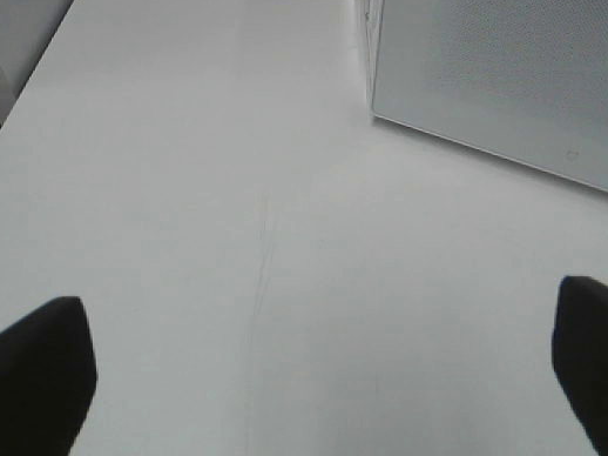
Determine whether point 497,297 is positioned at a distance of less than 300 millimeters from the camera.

no

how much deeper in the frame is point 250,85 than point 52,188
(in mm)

84 millimeters behind.

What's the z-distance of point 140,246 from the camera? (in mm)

Roughly 454 millimeters.

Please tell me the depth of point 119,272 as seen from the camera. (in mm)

The depth is 440 millimeters.

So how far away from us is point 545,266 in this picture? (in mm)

It's 434 millimeters away.

